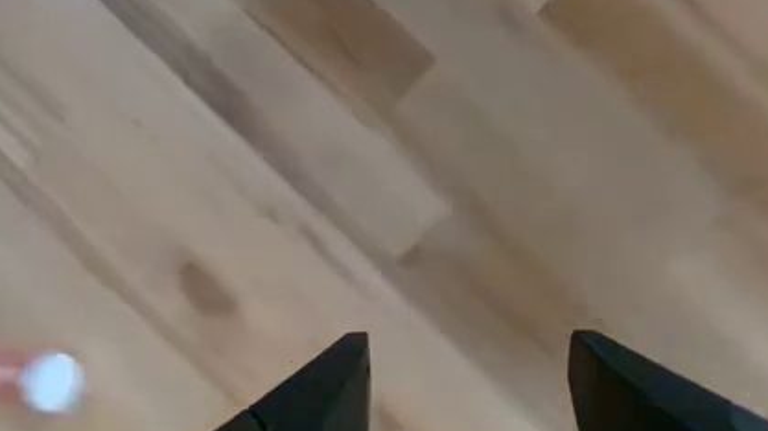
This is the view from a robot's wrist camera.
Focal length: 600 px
Only counting the approach direction, the white cap at (52,372) is forward of the fingertip plane by 0.141 m.
In my own camera frame, to point at the white cap at (52,372) I have to go down.
Relative to the jaws, the side-to-side position of the white cap at (52,372) is 0.182 m left.
